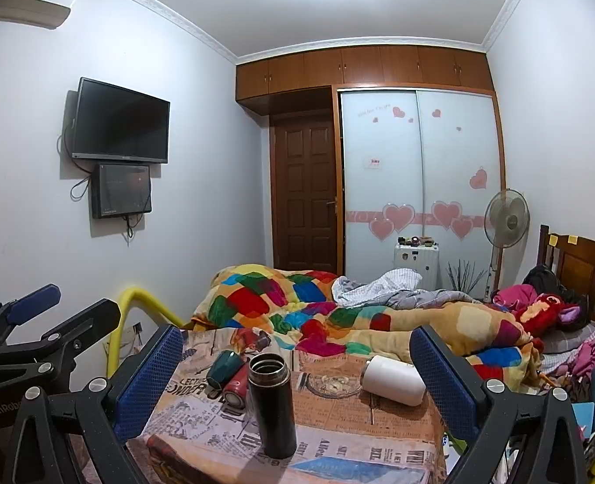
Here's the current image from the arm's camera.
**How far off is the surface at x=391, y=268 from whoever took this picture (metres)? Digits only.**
2.31

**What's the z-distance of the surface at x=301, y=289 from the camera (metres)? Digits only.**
1.30

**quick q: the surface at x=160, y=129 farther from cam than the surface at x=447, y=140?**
No

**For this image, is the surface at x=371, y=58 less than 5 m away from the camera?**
Yes

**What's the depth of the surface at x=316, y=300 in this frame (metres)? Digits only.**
1.29

